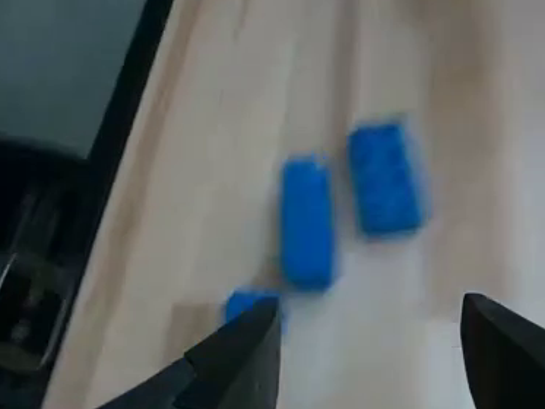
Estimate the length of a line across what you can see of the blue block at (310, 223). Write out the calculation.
True size ≈ 2.5 cm
Endpoints: (281, 223), (333, 223)
Apparent size = 333 - 281 = 52 px
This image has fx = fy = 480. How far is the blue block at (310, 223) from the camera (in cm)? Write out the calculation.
Distance from the camera = focal length · true size / apparent size = 480 · 2.5 / 52 = 23.1 cm
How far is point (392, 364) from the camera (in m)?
0.227
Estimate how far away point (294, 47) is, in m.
0.323
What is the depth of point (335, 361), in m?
0.230
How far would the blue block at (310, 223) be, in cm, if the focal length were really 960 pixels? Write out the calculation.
Distance from the camera = focal length · true size / apparent size = 960 · 2.5 / 52 = 46.2 cm
